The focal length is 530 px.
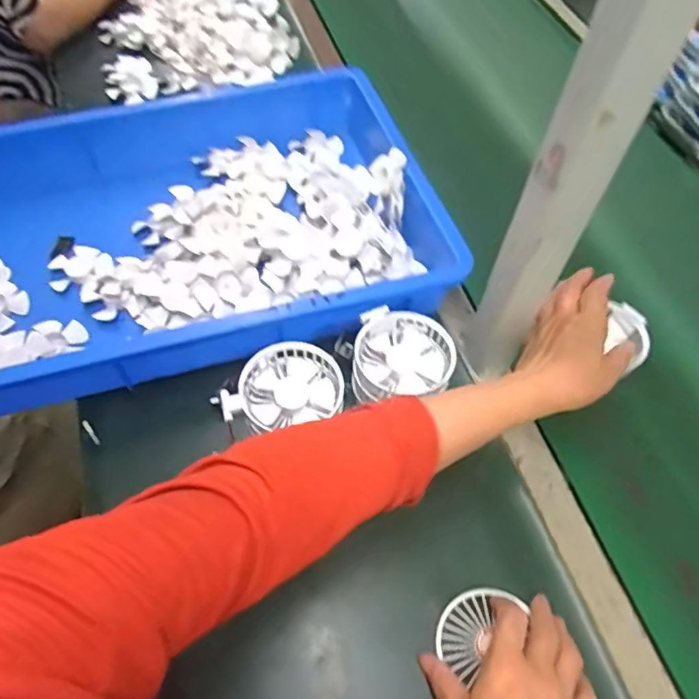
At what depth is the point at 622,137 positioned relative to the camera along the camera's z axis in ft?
1.185

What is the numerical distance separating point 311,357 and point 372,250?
0.163m

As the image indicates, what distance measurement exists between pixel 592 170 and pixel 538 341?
0.485 feet

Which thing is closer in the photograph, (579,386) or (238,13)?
(579,386)

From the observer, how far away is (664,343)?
595 mm

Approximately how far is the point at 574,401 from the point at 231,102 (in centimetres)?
57.1

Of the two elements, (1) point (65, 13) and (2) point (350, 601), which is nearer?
(2) point (350, 601)

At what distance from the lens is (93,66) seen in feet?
2.767

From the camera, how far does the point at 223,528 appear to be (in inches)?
10.30

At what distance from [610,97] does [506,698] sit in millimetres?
373

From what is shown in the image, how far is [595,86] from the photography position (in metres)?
0.341

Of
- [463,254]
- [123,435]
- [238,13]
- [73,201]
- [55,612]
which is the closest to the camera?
[55,612]

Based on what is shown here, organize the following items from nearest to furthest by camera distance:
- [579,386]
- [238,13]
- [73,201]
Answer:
[579,386], [73,201], [238,13]

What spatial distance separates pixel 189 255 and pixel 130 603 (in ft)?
1.466

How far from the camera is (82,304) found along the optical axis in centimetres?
57.8

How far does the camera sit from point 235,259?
0.593 metres

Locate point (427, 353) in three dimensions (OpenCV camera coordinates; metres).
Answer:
(0.073, 0.007, 0.507)

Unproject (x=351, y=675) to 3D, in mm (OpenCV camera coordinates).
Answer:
(2, 265, 403)

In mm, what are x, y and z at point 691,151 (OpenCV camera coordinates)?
(451, -256, 770)

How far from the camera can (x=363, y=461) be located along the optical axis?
348mm

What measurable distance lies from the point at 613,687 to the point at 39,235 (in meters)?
0.737

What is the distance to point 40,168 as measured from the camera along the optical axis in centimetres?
65.0

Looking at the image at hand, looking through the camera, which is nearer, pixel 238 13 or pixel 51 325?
pixel 51 325
